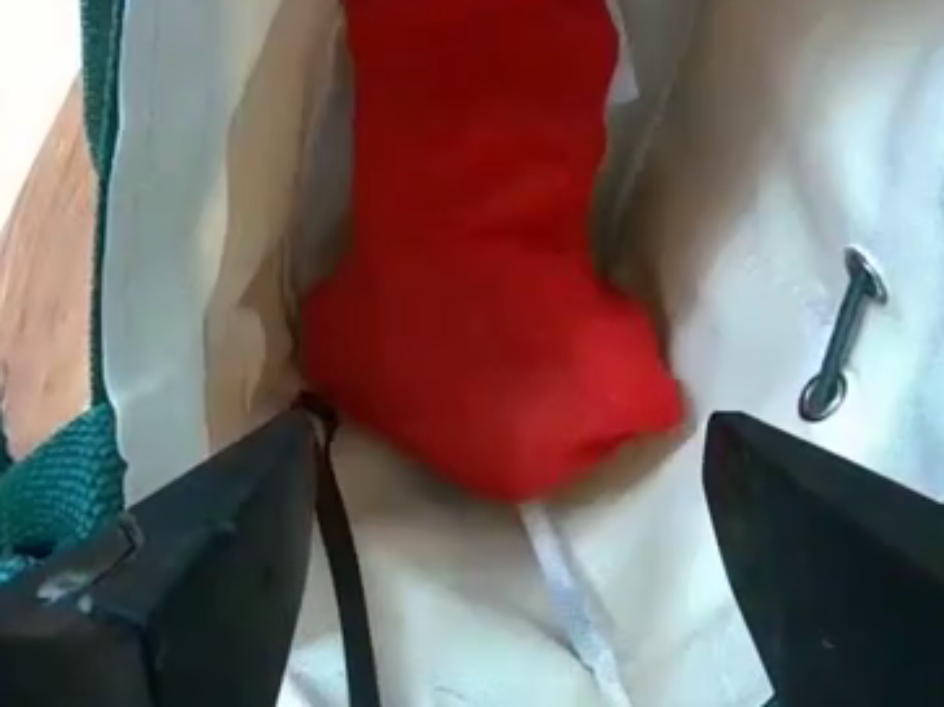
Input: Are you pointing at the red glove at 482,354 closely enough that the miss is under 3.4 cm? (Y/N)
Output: Y
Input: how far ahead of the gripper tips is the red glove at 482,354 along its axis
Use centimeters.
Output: Around 8 cm forward.
